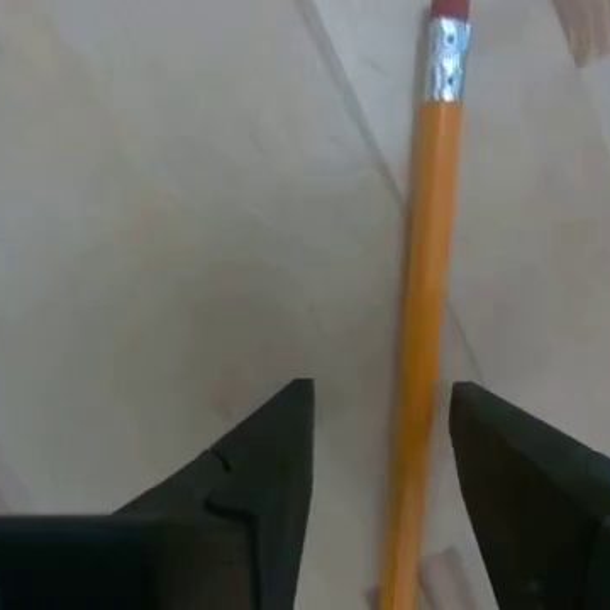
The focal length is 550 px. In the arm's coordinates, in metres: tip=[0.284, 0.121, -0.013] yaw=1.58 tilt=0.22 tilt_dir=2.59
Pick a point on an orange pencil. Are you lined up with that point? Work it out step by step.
Orange pencil: pixel (441, 192)
Going straight down, the gripper lands at: (381, 396)
Gap right in the image ≈ 0.010 m
Gap up in the image ≈ 0.041 m
Image right, in the arm's axes = (cos(yaw), sin(yaw)) = (cos(1.58), sin(1.58)) = (-0.009, 1.000)
Image up, in the arm's axes = (-sin(yaw), cos(yaw)) = (-1.000, -0.009)
Move = gap right · image right + gap up · image up = 0.010 · (-0.009, 1.000) + 0.041 · (-1.000, -0.009) = (-0.041, 0.010) m
Target = tip + move = (0.284, 0.121) + (-0.041, 0.010) = (0.243, 0.131) m
Length of the move = √((-0.041)² + 0.010²) = 0.042 m
Lined up (within 0.02 m)? 0.042 ≥ 0.02, so no
